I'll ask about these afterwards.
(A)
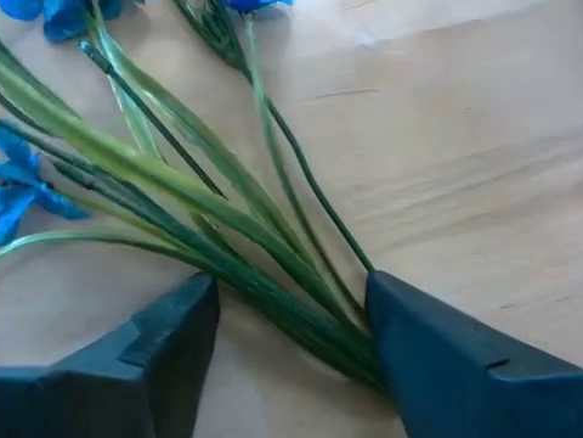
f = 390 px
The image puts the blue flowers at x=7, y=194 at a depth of 10.1 centimeters.
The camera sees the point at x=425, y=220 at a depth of 11.9 centimeters.
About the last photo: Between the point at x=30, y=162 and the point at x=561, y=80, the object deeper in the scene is the point at x=561, y=80.
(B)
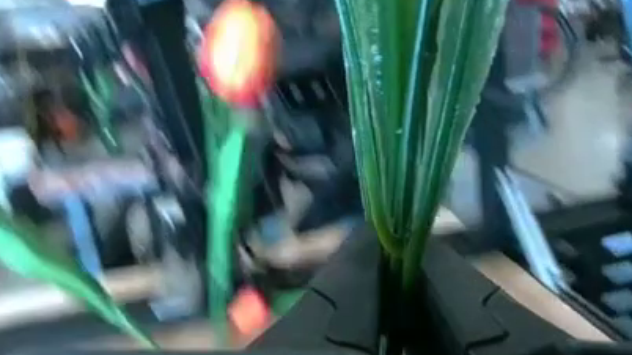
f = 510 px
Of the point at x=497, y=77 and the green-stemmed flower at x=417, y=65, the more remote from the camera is the point at x=497, y=77.
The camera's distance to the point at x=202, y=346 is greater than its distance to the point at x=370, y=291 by 49.7 centimeters.
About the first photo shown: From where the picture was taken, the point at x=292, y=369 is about 10.2 centimeters away.
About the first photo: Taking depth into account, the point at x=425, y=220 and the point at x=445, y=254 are 1.1 centimeters apart.
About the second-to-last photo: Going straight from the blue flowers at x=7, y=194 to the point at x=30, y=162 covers 1.1 centimeters.
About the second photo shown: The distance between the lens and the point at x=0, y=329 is 64.9 centimeters.
